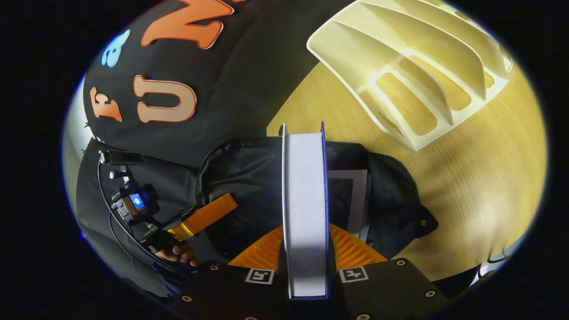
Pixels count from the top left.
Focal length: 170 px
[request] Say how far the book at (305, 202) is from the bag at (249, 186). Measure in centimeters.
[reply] 11.3 centimeters
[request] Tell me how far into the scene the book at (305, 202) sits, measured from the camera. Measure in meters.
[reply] 0.116 meters
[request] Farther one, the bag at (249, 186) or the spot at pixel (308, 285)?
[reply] the bag at (249, 186)
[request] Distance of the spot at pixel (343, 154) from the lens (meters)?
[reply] 0.274 meters
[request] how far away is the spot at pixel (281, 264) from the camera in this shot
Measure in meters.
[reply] 0.079 meters
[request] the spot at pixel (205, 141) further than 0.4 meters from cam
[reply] yes
